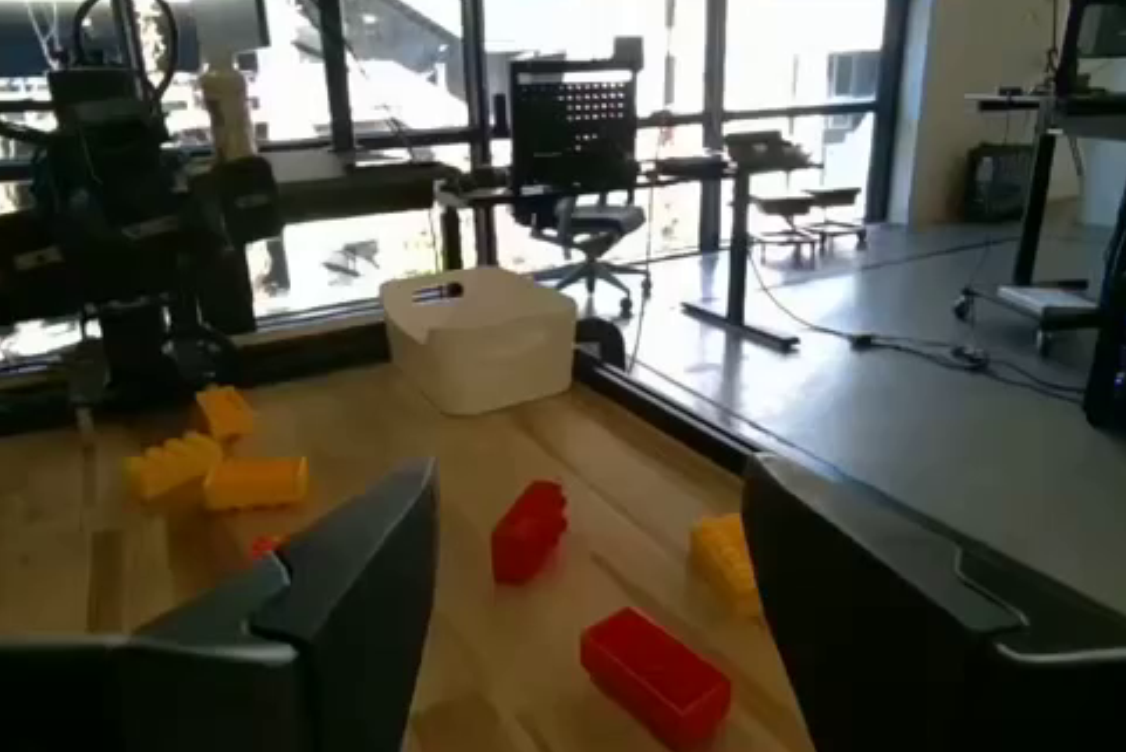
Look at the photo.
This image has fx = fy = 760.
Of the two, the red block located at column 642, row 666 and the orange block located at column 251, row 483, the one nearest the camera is the red block.
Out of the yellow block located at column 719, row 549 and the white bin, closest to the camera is the yellow block.
